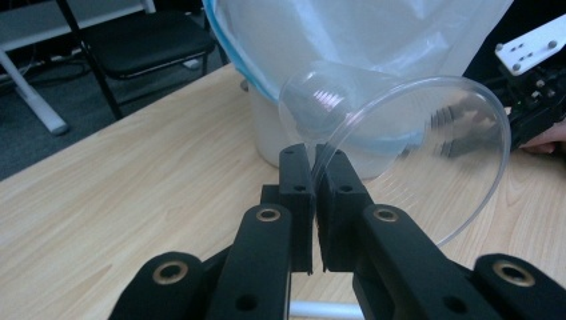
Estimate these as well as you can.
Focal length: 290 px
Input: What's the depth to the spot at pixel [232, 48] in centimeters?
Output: about 23.7 centimetres
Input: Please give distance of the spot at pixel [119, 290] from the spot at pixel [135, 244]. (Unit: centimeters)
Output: about 4.4 centimetres
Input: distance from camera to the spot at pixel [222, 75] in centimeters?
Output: about 50.3 centimetres
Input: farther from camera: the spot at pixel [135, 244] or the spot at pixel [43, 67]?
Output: the spot at pixel [43, 67]
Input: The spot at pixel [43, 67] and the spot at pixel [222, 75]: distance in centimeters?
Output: about 180.2 centimetres
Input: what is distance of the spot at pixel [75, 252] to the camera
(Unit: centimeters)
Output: about 28.1 centimetres
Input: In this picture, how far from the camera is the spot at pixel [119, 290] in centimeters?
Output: about 25.8 centimetres
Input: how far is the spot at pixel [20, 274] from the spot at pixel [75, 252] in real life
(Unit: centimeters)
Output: about 4.5 centimetres
